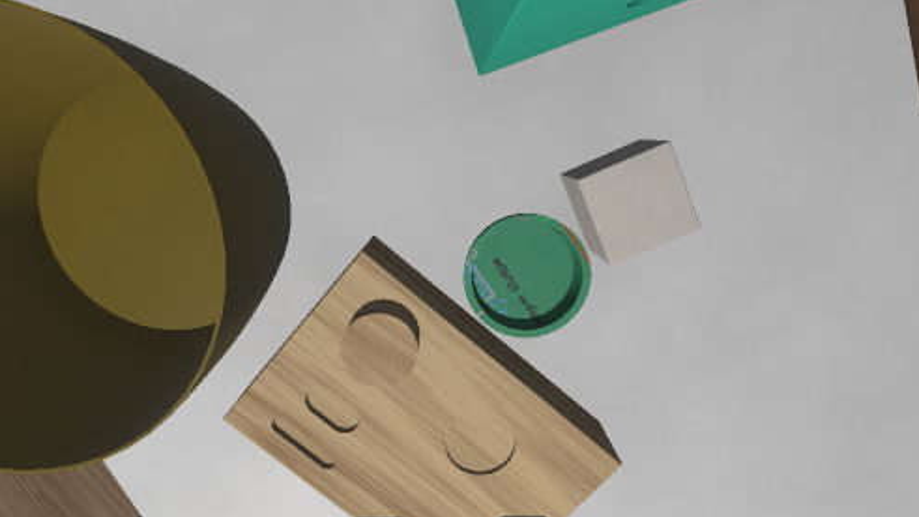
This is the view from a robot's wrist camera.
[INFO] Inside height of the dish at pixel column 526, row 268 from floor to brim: 15 mm
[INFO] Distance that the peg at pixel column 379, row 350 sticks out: 23 mm
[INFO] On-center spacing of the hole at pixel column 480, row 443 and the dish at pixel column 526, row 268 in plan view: 80 mm
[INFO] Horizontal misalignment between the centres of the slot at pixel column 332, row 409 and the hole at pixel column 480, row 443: 73 mm
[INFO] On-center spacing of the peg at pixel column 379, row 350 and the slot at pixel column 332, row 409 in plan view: 47 mm
